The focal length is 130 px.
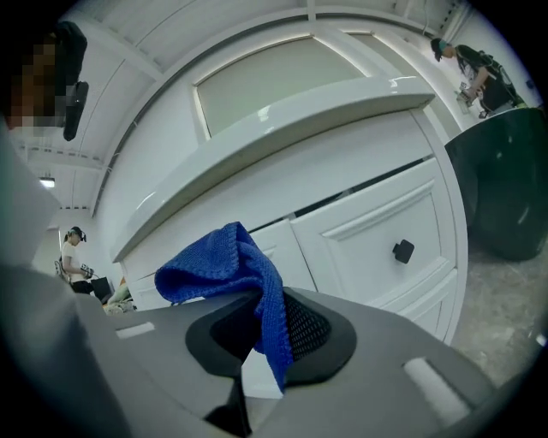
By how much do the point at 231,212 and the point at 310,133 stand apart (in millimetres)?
162

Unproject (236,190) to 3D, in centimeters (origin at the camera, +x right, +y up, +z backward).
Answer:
(-5.8, 4.6, -18.9)

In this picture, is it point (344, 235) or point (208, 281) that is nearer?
point (208, 281)

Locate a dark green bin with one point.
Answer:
(500, 188)

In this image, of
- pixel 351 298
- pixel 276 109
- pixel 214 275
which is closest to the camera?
pixel 214 275

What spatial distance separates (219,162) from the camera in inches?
6.08

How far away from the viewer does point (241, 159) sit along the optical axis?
0.526ft

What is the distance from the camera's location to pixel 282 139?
0.496 ft

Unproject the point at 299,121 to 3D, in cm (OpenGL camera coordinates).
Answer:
(3.0, 12.1, -13.4)

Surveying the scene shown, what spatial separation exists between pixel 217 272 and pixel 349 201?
0.556 ft

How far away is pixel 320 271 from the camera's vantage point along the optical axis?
168mm

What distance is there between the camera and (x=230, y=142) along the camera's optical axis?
0.493 feet

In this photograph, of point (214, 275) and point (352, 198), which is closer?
point (214, 275)

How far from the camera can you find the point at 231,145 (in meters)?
0.150

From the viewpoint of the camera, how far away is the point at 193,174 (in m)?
0.162

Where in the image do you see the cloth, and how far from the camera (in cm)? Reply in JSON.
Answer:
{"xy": [244, 282], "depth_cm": 9.0}

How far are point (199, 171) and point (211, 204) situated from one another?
0.057m

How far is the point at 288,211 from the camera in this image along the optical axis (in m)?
0.175
